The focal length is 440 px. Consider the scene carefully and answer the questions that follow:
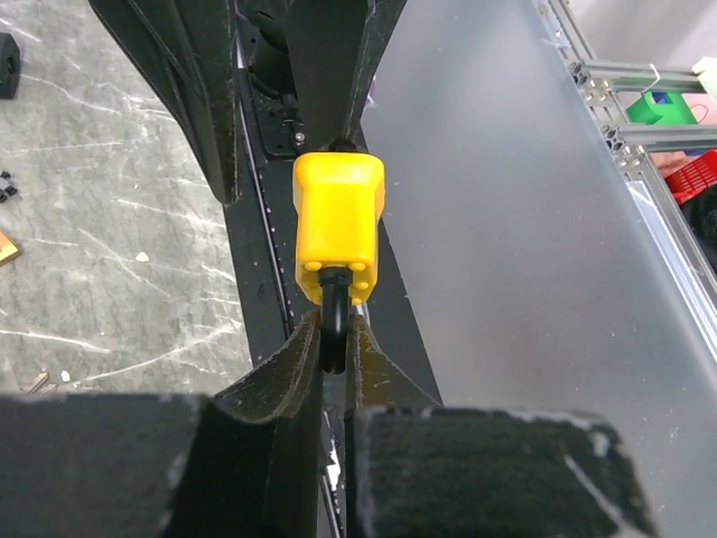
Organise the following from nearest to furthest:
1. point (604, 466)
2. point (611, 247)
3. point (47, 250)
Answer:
point (604, 466) → point (47, 250) → point (611, 247)

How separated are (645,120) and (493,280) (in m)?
0.426

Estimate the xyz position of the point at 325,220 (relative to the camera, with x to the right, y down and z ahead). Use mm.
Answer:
(-9, -15, 125)

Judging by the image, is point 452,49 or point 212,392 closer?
point 212,392

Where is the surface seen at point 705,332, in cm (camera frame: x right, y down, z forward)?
(43.5, 7.6, 54.2)

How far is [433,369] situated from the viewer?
0.407 metres

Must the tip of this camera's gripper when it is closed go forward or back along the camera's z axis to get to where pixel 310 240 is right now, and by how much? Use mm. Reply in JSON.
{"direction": "back", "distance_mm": 26}

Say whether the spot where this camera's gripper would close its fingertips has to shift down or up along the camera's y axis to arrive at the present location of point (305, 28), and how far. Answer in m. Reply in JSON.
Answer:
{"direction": "up", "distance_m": 0.104}

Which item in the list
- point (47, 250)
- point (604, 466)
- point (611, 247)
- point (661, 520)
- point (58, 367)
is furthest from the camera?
point (611, 247)

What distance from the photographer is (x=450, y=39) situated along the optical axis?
1.961ft

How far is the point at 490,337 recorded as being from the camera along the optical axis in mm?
439

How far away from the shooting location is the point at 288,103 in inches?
18.05

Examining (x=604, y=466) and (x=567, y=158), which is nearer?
(x=604, y=466)

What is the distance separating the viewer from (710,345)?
0.537m

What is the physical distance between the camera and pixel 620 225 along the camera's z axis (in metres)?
0.566

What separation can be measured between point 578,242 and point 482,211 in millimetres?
134

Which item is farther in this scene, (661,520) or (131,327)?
(661,520)

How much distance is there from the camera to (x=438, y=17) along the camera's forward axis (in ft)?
1.998

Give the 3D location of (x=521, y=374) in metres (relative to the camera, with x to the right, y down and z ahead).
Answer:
(0.163, 0.102, 0.434)

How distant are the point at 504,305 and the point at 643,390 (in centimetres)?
18.6

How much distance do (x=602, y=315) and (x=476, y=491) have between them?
1.775ft

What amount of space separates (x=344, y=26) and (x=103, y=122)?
354mm

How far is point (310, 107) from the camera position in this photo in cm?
16.5

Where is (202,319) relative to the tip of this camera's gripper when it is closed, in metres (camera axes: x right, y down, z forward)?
(-0.123, 0.022, 0.214)

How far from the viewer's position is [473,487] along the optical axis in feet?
0.100

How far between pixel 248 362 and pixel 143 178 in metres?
0.191

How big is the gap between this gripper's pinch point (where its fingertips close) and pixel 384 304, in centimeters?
26.9
